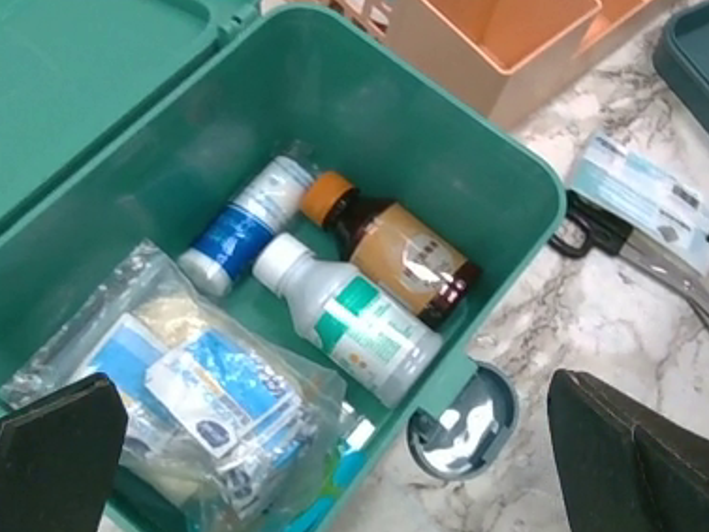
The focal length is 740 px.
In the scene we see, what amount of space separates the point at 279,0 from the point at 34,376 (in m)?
0.302

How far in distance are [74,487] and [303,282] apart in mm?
247

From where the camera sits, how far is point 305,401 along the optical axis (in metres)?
0.325

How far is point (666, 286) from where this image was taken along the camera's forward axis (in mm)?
439

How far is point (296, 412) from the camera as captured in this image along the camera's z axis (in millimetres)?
319

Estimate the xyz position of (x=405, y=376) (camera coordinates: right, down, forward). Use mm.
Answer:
(24, 53, 353)

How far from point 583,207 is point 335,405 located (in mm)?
213

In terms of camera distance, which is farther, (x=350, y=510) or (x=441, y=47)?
(x=441, y=47)

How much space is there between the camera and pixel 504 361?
1.333 ft

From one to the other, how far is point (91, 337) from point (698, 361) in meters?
0.331

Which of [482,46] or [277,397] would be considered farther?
[482,46]

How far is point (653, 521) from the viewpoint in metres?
0.097

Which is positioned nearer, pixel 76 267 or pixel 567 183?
pixel 76 267

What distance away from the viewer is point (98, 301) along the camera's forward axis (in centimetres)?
31.7

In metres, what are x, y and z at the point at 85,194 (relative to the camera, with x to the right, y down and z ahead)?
(-0.105, -0.028, 0.290)

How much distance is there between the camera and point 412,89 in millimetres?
329

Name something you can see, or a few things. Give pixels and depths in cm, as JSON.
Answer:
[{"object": "small round cap", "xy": [461, 422], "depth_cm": 27.6}, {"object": "packet", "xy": [645, 203], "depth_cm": 45.2}]

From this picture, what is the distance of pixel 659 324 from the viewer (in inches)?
16.87
